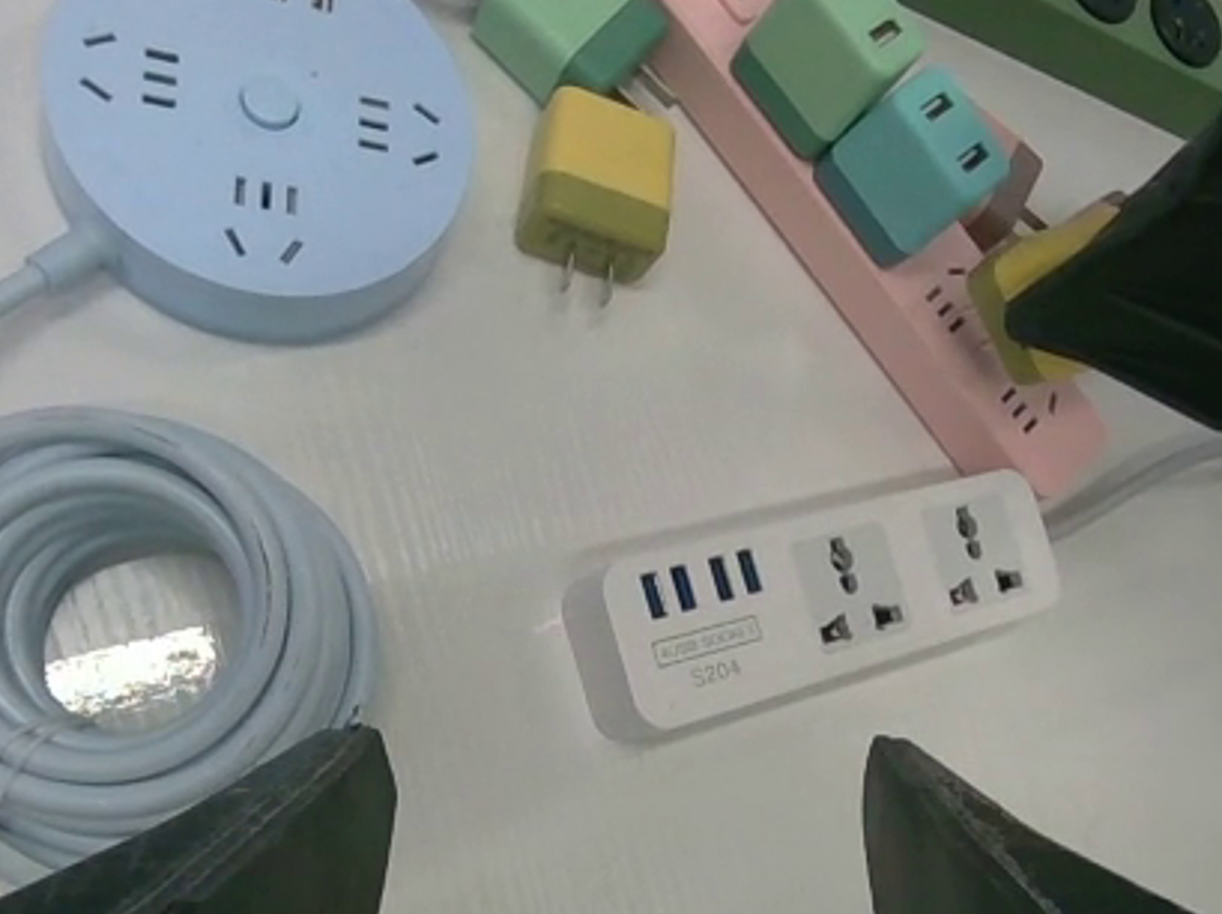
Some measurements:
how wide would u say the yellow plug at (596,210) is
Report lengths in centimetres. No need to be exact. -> My estimate is 4 cm.
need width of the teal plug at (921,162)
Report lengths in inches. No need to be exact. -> The teal plug at (921,162): about 2 in.
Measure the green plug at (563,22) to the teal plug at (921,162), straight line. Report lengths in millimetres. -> Around 114 mm, point to point.
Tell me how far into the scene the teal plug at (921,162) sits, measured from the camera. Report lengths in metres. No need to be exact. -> 0.34 m or so.
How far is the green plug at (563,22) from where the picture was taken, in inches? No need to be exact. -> Maybe 14 in.
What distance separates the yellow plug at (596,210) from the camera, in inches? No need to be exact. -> Around 13 in.
